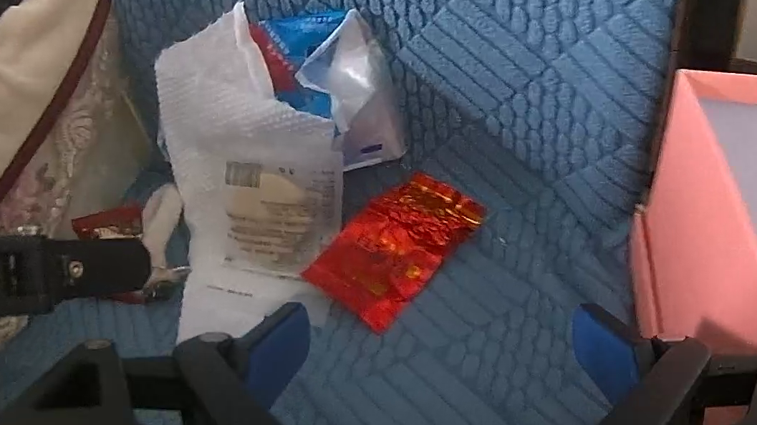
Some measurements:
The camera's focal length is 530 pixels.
Operator: in the image, relative to the towel at (233, 142), is the pink open box at (705, 199) left or right?
Robot: right
Operator: is the red foil packet closer to the camera than the pink open box at (705, 199) or farther? one word please
Robot: farther
Operator: From this view, does the red foil packet appear narrower than 11 cm? (Y/N)
Robot: Y
Operator: Answer farther or closer: relative to the camera, which way must the pink open box at (705, 199) move to reach the towel at (233, 142)?
Robot: farther
